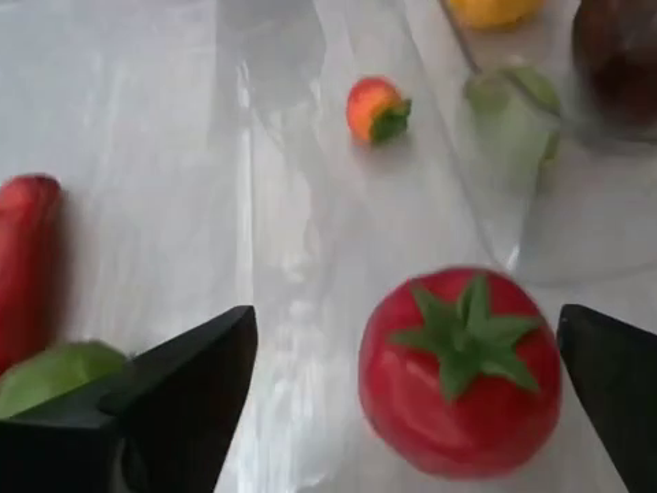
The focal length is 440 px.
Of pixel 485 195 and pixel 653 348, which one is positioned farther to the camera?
pixel 485 195

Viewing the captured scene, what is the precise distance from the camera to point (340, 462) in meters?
0.170

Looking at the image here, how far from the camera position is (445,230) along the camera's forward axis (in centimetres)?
20.8

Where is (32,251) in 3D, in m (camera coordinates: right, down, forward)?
(-0.135, 0.002, 0.213)

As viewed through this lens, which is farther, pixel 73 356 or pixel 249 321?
pixel 73 356

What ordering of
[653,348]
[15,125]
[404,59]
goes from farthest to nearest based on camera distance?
1. [15,125]
2. [404,59]
3. [653,348]

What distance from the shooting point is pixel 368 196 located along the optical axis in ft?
0.738

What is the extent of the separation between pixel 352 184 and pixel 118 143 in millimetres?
146

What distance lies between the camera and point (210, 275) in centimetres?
22.0

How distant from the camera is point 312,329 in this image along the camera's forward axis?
0.197 meters

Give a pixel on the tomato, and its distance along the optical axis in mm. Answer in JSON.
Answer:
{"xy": [463, 370], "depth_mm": 112}

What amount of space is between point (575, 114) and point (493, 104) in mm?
43

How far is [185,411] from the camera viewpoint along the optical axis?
76 millimetres

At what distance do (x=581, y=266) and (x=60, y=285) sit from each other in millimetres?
250

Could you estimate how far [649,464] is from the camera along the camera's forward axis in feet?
0.236

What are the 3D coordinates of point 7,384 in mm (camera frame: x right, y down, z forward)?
(-112, 48, 164)

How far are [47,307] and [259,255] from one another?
106 mm

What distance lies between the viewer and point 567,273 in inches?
7.39
